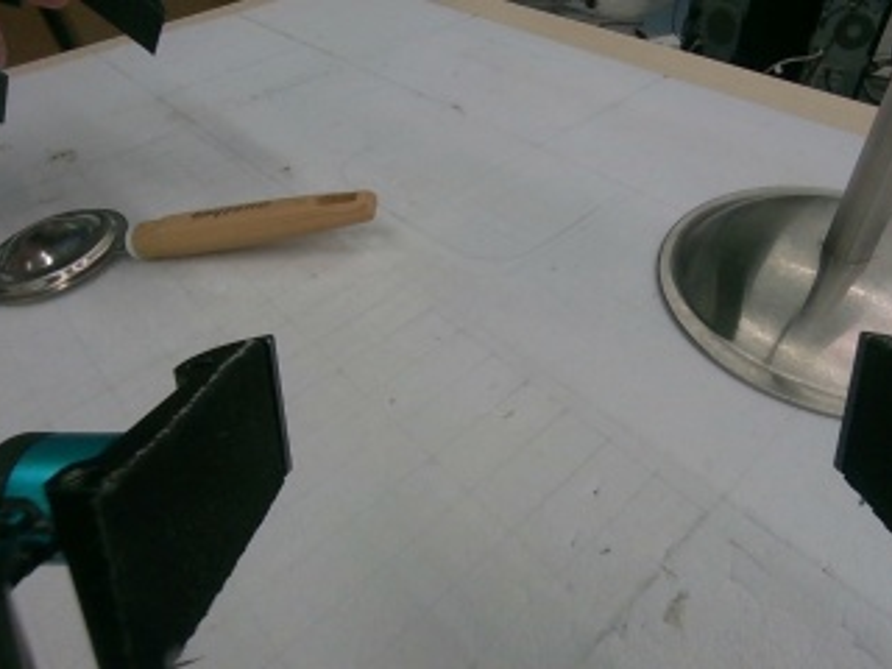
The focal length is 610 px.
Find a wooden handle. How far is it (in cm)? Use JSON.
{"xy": [252, 224], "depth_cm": 28.5}
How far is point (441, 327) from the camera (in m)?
0.255
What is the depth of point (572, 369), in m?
0.235
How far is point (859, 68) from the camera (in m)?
1.463
